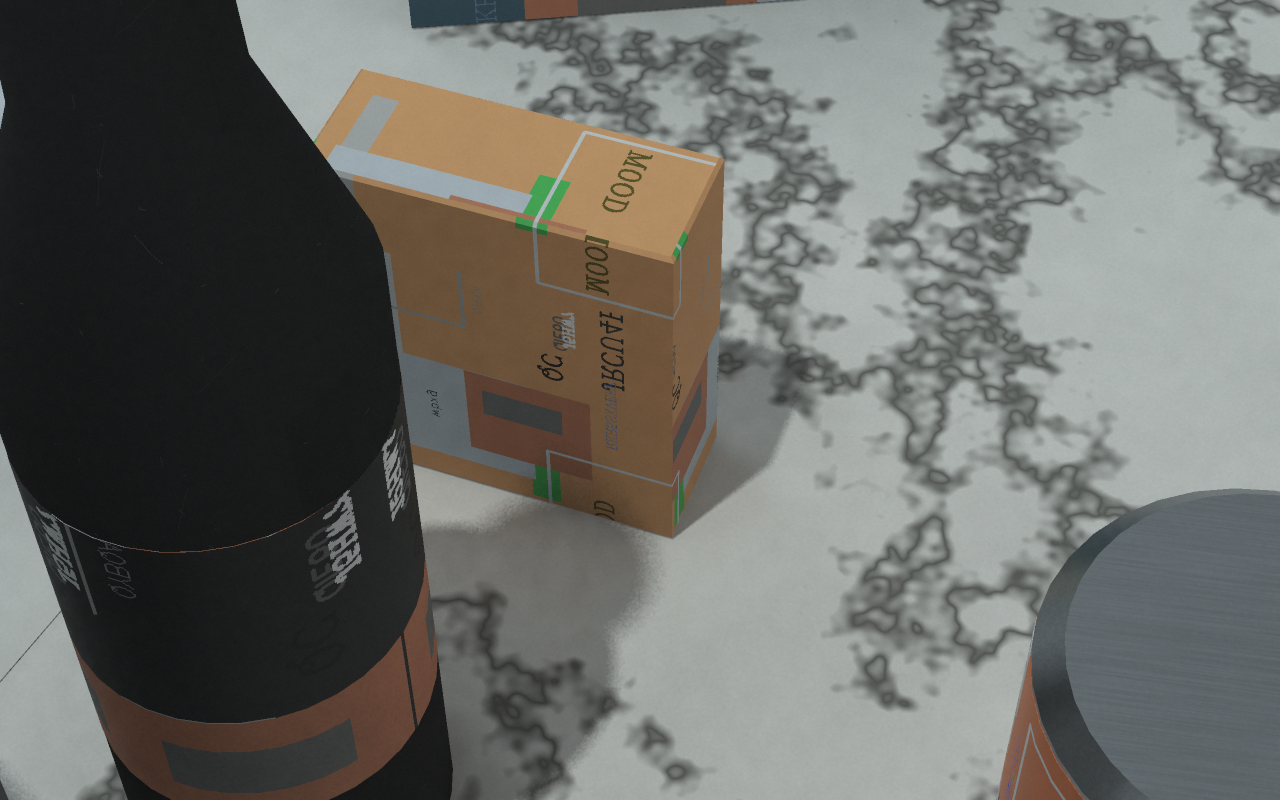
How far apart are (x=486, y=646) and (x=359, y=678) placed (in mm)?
88

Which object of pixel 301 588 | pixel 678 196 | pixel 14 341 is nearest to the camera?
pixel 14 341

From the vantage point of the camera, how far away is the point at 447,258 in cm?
43.1

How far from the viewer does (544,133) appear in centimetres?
43.1

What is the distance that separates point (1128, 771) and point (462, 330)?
0.188 metres

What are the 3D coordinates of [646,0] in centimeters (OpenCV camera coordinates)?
(0.2, -10.0, 57.6)

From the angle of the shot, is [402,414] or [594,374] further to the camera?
[594,374]

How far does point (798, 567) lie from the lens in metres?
0.469

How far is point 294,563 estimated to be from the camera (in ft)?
1.114

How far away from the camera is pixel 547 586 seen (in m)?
0.466

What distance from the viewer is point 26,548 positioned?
1.551 ft

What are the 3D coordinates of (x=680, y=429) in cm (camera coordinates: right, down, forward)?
(0.8, 0.6, 45.3)

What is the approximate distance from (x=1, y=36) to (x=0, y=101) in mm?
175

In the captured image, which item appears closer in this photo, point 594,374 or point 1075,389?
point 594,374

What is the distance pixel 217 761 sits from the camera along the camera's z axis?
1.228ft

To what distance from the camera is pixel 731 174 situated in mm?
542

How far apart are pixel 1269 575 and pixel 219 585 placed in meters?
0.149
